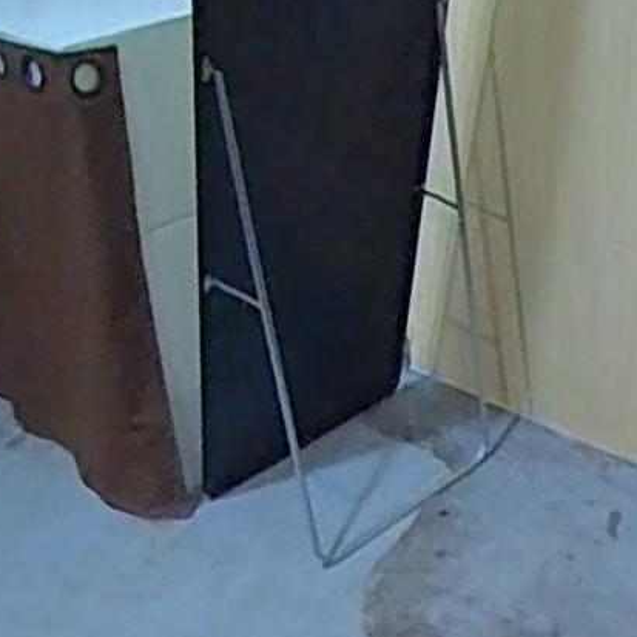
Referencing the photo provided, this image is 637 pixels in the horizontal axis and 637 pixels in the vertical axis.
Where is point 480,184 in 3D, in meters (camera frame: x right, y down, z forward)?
(0.276, -0.228, 1.859)

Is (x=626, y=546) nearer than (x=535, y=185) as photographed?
Yes

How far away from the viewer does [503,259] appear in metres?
1.946

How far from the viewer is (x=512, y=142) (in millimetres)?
1817

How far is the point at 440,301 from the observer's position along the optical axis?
2072mm

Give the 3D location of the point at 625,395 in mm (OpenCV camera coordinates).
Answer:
(507, 127, 1795)

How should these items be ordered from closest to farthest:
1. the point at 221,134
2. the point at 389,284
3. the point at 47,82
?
the point at 221,134, the point at 47,82, the point at 389,284

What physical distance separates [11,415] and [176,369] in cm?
54.0

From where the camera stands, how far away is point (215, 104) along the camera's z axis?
151.5cm

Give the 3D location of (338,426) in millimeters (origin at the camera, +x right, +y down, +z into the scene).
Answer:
(36, 194, 1977)

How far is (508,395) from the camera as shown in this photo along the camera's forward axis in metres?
2.048

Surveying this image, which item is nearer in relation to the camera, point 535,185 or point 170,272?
point 170,272

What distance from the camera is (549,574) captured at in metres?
1.623

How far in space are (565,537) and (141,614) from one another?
654 mm

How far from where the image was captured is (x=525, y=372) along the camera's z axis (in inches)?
79.16

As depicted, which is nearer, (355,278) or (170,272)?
(170,272)

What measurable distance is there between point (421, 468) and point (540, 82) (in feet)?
2.210

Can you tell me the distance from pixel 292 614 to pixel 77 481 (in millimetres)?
534

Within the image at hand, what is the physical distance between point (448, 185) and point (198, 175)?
1.497 ft

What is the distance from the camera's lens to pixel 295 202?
167.1 centimetres

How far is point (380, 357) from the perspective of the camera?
1.953 meters

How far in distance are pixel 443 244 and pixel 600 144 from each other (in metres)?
0.384

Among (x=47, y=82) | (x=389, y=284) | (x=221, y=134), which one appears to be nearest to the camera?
(x=221, y=134)
